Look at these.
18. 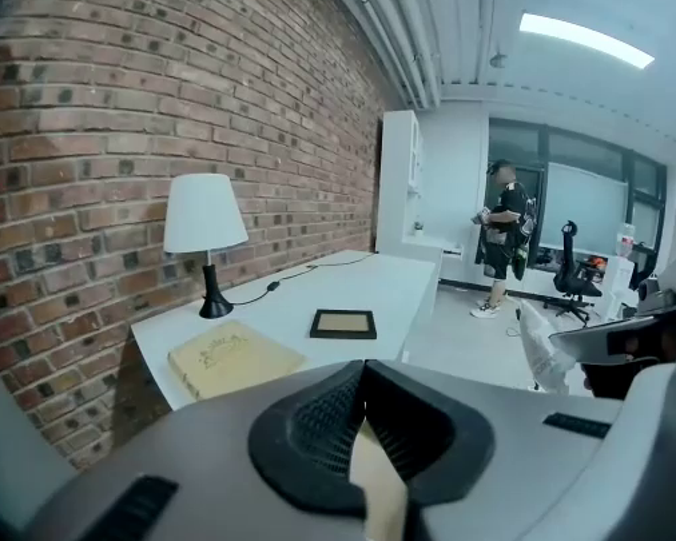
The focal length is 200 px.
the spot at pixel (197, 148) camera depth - 48.3 centimetres.
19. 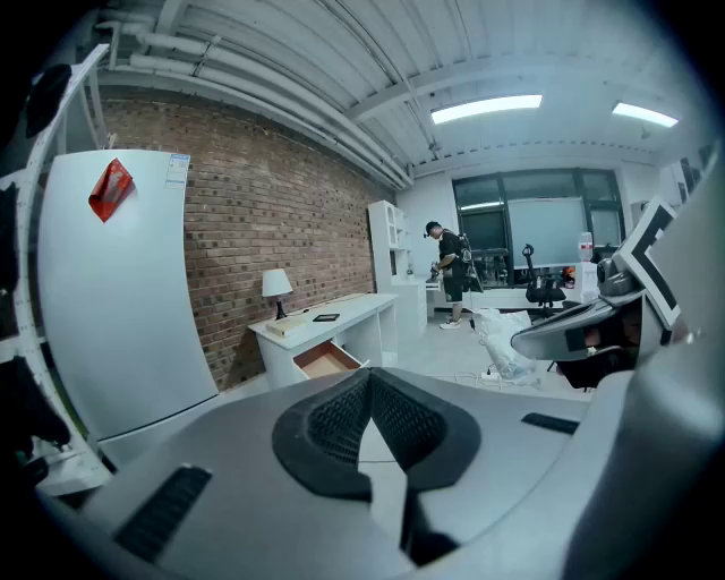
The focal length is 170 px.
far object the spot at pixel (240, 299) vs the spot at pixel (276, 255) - The spot at pixel (276, 255).
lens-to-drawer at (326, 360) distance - 99.6 centimetres.
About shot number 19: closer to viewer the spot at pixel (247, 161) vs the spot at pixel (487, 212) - The spot at pixel (247, 161).
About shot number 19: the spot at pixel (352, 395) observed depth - 8.4 centimetres.
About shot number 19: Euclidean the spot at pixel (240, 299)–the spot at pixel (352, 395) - 125.6 centimetres.
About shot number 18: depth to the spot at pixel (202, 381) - 25.2 centimetres.
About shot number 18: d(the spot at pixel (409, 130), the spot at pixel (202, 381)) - 190.9 centimetres.
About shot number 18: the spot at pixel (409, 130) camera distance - 139.1 centimetres.
